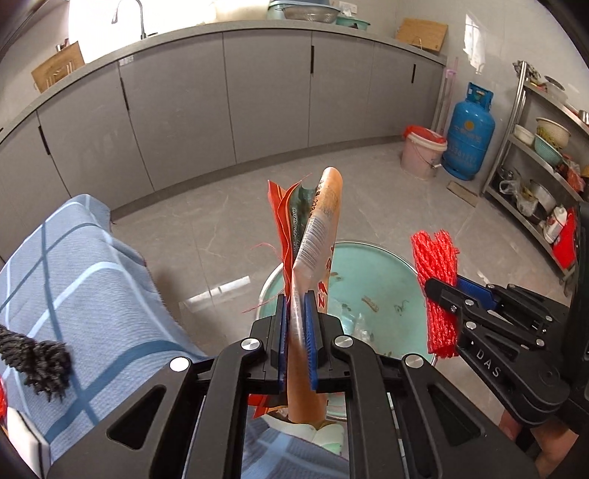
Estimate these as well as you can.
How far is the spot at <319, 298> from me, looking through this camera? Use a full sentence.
From the viewpoint of this photo, the spot at <319, 298> is 13.4 centimeters away.
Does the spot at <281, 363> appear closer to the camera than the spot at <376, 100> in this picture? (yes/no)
yes
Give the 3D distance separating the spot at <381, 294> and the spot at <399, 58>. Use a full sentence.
The distance from the spot at <381, 294> to the spot at <399, 58> is 145.0 centimeters.
